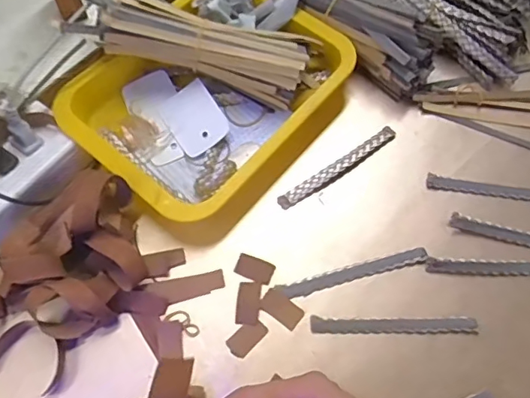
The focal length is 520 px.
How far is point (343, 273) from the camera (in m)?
0.456
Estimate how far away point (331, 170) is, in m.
0.502
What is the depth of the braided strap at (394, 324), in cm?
44.1
